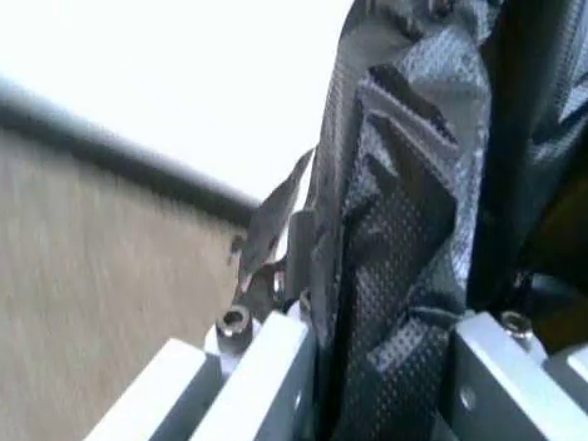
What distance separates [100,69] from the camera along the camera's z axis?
1.382 feet

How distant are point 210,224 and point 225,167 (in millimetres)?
71

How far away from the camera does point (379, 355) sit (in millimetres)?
82

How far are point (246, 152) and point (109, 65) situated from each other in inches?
6.60

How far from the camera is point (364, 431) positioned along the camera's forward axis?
0.274 ft

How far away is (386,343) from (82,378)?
0.394 metres

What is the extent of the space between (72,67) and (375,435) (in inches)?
17.28

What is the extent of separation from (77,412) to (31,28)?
0.275 meters

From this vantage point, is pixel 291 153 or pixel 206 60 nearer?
pixel 206 60

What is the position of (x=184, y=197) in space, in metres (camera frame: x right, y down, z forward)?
(-0.143, -0.023, 0.538)

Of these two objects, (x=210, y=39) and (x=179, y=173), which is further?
(x=179, y=173)

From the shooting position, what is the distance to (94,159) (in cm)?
48.1

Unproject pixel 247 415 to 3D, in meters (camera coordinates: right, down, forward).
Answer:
(-0.008, 0.024, 0.067)

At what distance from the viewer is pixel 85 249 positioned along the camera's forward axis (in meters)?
0.445

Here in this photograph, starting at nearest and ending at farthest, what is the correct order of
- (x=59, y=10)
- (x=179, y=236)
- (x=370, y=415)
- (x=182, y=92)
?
(x=370, y=415) → (x=59, y=10) → (x=182, y=92) → (x=179, y=236)

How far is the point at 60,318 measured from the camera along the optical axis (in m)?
0.405

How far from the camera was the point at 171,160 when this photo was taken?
504 mm

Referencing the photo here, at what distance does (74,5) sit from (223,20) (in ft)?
0.449

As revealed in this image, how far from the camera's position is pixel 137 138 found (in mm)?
479

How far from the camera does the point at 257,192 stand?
554 millimetres

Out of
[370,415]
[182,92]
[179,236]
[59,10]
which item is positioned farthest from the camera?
[179,236]

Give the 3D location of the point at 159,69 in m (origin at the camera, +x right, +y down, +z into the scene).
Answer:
(-0.141, -0.119, 0.426)

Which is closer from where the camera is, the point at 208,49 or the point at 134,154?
the point at 208,49
